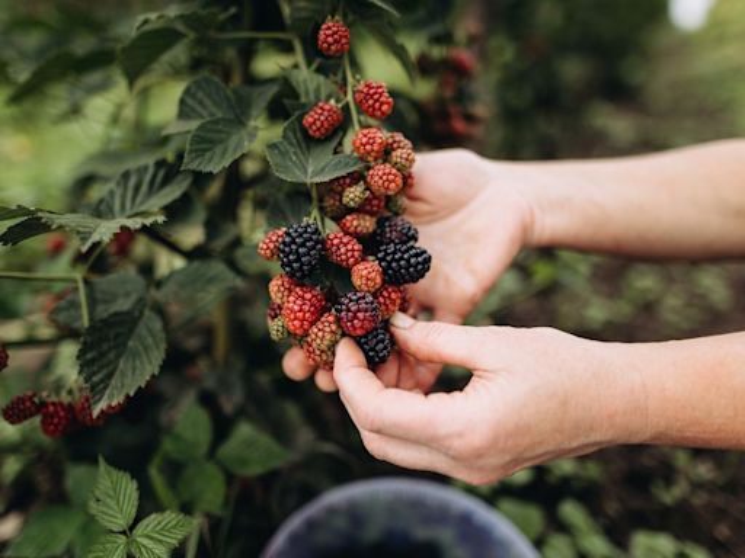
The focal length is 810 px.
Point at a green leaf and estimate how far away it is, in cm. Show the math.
Pixel: (121, 355)
Edge pixels: (90, 398), (153, 313)
Size in the image = sqrt((153 - 90)^2 + (398 - 313)^2) = 106 px
Actual size ≈ 5.0 cm
Depth = focal length * actual size / size in the image = 810 * 5.0 / 106 = 38.2 cm
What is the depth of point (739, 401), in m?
0.378
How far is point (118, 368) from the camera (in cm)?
37.7
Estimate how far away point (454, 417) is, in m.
0.331
